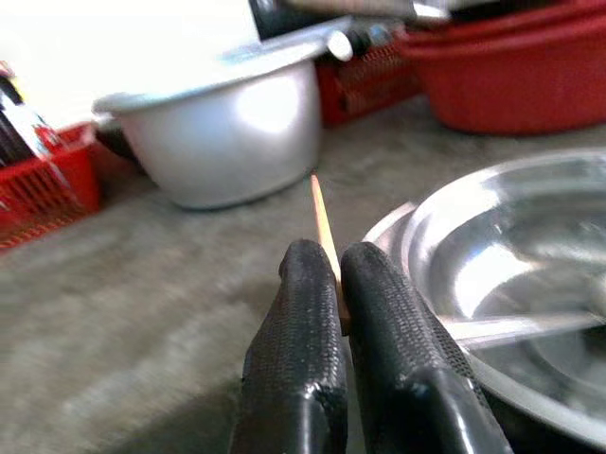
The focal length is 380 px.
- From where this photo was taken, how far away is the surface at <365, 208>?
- around 30.4 cm
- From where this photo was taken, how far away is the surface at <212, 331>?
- around 22.2 cm
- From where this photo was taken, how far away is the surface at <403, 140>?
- around 41.7 cm
